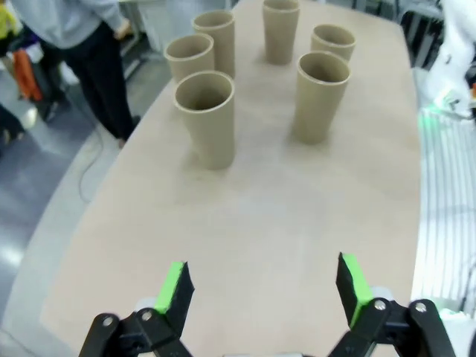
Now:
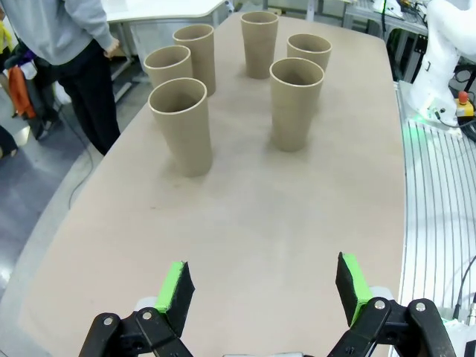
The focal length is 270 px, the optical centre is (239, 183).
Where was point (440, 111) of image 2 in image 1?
[454, 102]
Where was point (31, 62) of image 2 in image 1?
[37, 45]
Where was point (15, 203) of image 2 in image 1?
[24, 186]
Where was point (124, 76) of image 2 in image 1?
[132, 53]
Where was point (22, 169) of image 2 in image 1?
[30, 152]
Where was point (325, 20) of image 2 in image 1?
[337, 0]
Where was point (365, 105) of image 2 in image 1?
[384, 97]
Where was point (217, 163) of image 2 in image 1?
[240, 156]
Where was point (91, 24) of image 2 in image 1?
[101, 6]
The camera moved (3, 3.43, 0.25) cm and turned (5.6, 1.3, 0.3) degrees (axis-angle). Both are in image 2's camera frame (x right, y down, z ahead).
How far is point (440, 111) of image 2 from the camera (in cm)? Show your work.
Same point in image 1: (454, 102)
Lens distortion: too large to triangulate
Depth ~ 71.9 cm
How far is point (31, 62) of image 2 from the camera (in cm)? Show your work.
Same point in image 1: (37, 45)
Lens distortion: too large to triangulate
Depth ~ 133.3 cm
